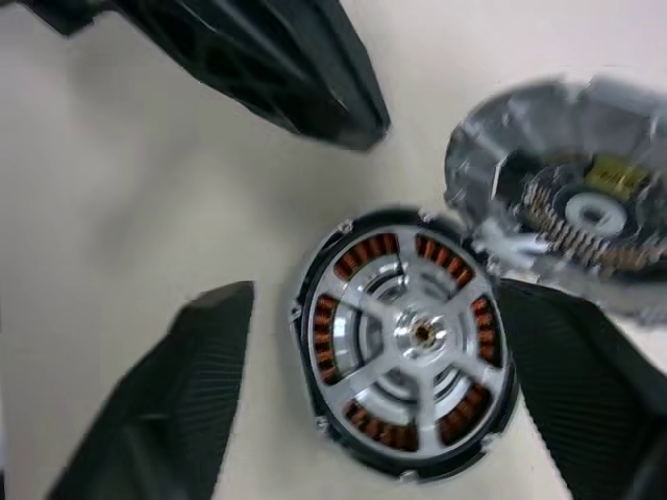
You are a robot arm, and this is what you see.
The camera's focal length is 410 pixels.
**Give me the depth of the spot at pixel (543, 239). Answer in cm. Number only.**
13.2

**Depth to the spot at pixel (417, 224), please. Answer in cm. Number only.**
15.0

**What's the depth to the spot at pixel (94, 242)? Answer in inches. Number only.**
5.3

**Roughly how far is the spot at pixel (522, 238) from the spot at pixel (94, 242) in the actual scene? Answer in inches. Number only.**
5.6

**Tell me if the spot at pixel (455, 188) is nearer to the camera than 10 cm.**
Nope.

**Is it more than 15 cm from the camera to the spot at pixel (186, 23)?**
Nope.

